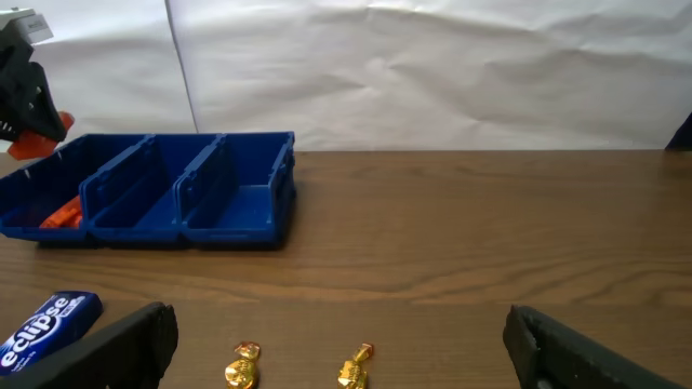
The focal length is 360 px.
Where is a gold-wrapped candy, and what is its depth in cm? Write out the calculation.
Pixel: (241, 371)
Edge pixels: (230, 364), (256, 366)
Apparent size = √((256 - 230)² + (366 - 364)²) = 26 px
Physical size ≈ 1.9 cm
Distance from the camera = focal length · physical size / apparent size = 360 · 1.9 / 26 = 26.3 cm
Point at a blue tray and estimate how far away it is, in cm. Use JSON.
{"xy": [196, 187], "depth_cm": 37.2}
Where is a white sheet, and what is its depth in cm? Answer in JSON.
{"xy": [378, 75], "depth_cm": 52.2}
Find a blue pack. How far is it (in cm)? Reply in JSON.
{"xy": [58, 324], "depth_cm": 26.8}
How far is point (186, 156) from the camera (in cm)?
46.7
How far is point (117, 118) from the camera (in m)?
0.575
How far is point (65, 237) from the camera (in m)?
0.370
